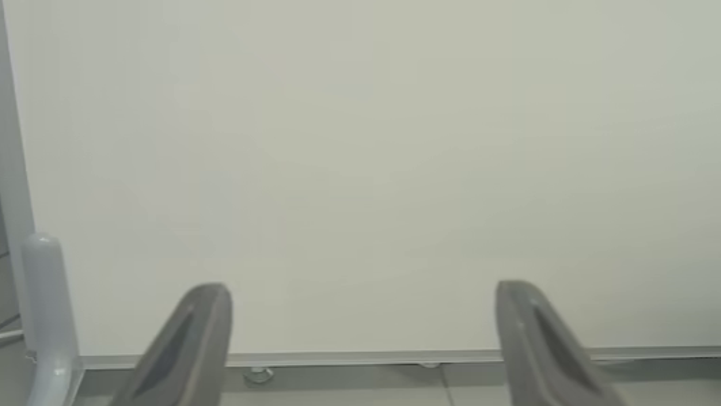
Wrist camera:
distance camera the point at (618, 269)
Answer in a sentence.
I'd estimate 825 mm.
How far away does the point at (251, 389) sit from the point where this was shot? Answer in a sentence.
I'd say 848 mm.
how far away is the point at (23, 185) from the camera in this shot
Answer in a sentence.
The depth is 658 mm.
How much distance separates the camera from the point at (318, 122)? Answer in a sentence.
The depth is 672 mm.
